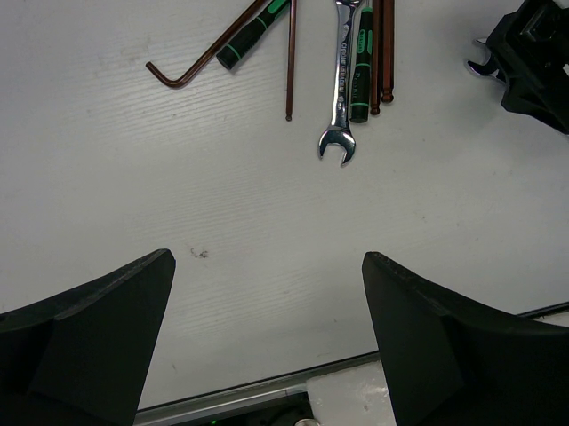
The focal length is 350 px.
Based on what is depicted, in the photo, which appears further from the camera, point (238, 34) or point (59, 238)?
point (59, 238)

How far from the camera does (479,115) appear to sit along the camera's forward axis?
0.321 metres

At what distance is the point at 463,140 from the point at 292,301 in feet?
0.729

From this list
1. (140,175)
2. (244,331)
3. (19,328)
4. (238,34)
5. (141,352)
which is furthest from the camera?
(244,331)

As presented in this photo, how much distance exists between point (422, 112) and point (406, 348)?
0.896 feet

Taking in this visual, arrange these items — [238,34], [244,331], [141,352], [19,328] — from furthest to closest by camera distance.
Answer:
[244,331] → [238,34] → [141,352] → [19,328]

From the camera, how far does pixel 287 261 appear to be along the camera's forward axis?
1.081 ft

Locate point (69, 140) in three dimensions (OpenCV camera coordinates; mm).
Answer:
(-189, -70, 307)

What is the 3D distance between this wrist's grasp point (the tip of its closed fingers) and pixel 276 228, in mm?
176

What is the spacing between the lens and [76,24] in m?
0.296

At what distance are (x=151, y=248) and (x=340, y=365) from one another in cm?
21.7

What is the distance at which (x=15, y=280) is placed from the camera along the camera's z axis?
320 mm

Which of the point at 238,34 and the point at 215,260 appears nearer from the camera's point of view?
the point at 238,34

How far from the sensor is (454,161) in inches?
12.81

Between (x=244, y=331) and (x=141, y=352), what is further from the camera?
(x=244, y=331)

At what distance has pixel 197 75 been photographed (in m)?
0.305

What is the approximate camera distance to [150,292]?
125 mm

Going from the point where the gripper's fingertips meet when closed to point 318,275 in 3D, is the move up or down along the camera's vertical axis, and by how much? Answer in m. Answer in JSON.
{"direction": "down", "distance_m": 0.038}

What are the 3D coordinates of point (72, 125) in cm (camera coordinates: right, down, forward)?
(-18.5, -8.3, 30.5)

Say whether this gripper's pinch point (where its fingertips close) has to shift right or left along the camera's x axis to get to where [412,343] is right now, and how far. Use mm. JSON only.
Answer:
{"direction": "right", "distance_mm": 42}

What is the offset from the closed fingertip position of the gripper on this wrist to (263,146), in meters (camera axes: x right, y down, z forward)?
(-0.010, -0.082, 0.166)

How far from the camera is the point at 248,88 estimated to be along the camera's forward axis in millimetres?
309

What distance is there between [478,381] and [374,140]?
10.99 inches

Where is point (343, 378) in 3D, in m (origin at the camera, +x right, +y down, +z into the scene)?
(0.062, 0.159, 0.343)

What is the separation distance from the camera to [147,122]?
0.308 meters

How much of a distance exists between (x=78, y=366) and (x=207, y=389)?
0.294 m

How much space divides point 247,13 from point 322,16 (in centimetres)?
6.6
